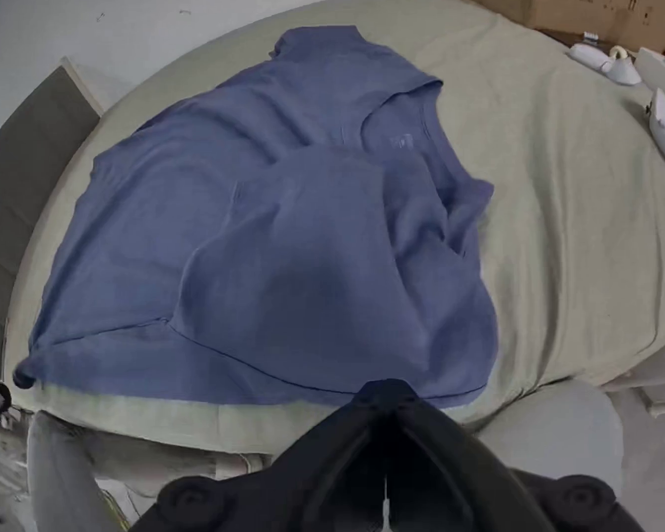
Between the spot at pixel column 474, row 150 and the spot at pixel column 312, row 61, the lens is nearest to the spot at pixel column 474, row 150.
The spot at pixel column 204, row 104 sits 35.2 centimeters from the camera.
The image puts the spot at pixel column 567, row 204 at a depth of 16.3 centimeters.
The camera sees the spot at pixel column 589, row 341 at a depth of 12.2 centimeters.
